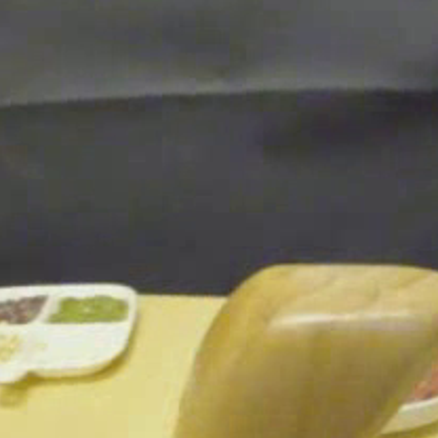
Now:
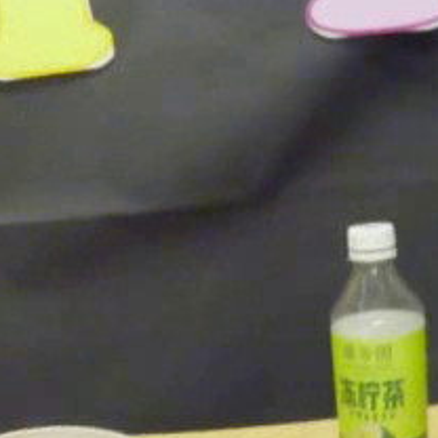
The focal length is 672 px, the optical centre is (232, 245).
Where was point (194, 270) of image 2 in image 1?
out of view
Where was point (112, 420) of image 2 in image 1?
hidden
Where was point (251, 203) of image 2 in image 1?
out of view
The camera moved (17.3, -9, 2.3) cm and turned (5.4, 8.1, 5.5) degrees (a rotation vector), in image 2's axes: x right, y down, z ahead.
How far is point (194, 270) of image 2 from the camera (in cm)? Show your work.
Match in image 1: out of view, so can't triangulate
Estimated depth ≈ 70.6 cm
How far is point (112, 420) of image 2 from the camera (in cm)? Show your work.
Match in image 1: hidden, so can't triangulate
Estimated depth ≈ 73.0 cm
